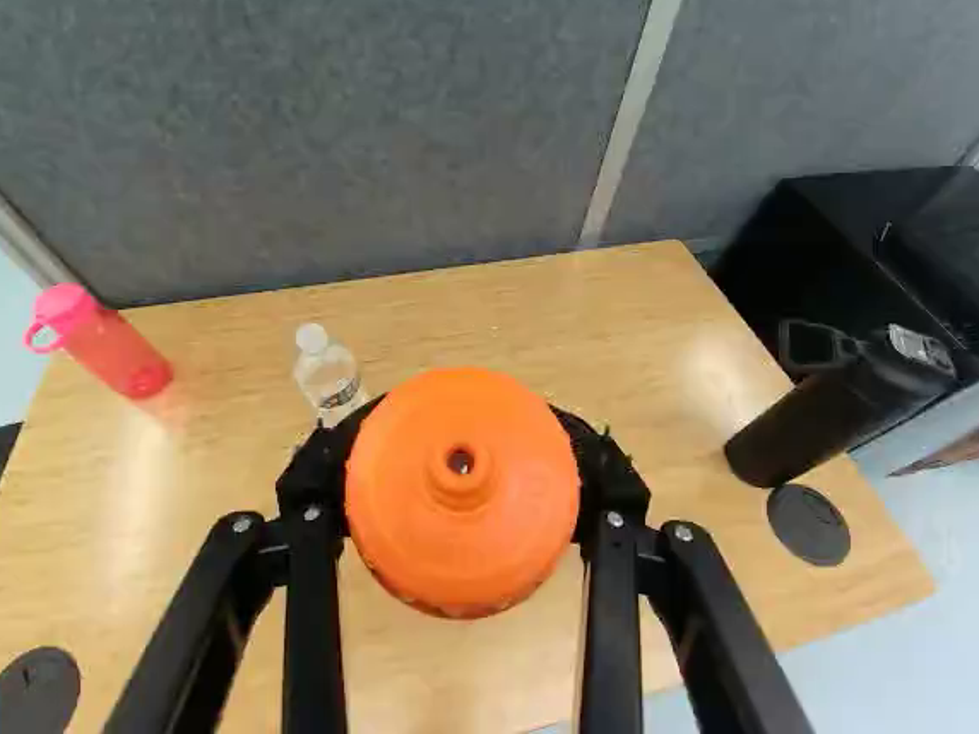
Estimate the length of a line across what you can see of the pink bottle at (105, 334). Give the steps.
Physical size ≈ 7.3 cm
Endpoints: (89, 368), (117, 311)
Size in pixels = sqrt((117 - 89)^2 + (368 - 311)^2) = 64 px
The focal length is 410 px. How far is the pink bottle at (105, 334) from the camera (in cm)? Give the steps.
Depth = focal length * physical size / size in pixels = 410 * 7.3 / 64 = 46.8 cm
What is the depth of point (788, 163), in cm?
71.9
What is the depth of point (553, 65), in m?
0.51
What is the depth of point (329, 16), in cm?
42.8
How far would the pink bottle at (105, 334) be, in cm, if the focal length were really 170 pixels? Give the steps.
Depth = focal length * physical size / size in pixels = 170 * 7.3 / 64 = 19.4 cm
